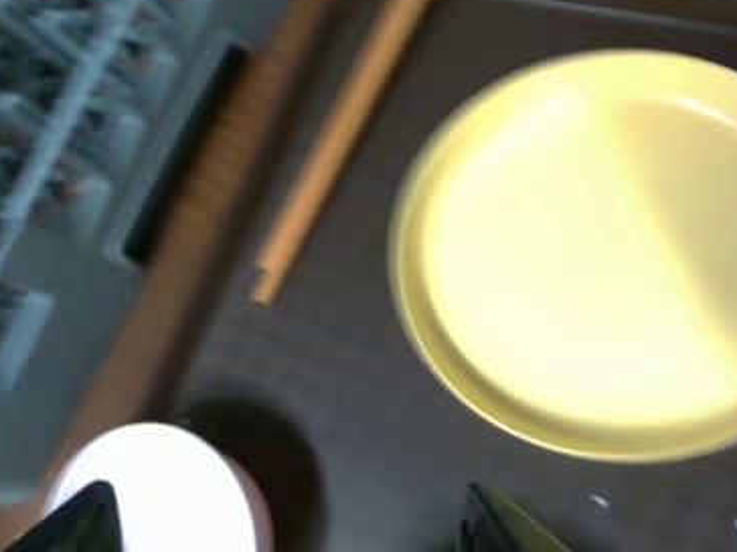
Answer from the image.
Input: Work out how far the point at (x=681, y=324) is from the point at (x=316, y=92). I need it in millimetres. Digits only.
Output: 226
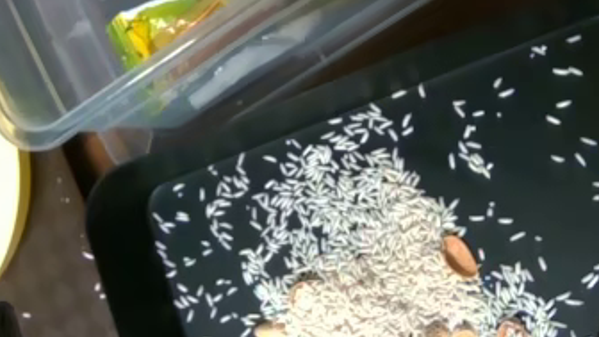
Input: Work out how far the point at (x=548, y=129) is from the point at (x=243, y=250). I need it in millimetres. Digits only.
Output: 153
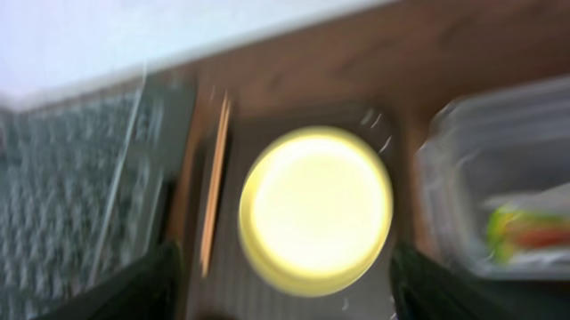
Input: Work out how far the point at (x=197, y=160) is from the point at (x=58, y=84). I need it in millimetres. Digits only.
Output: 510
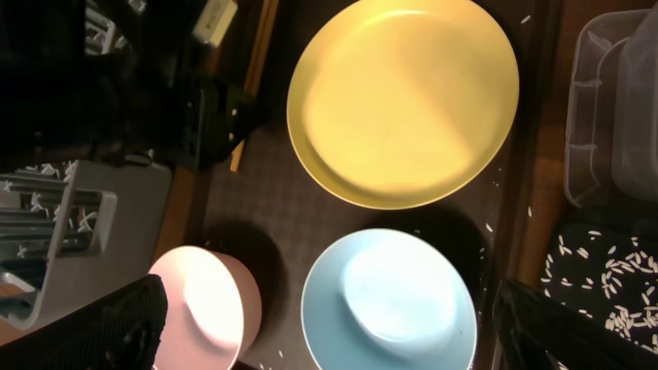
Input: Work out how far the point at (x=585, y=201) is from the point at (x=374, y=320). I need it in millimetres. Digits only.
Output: 175
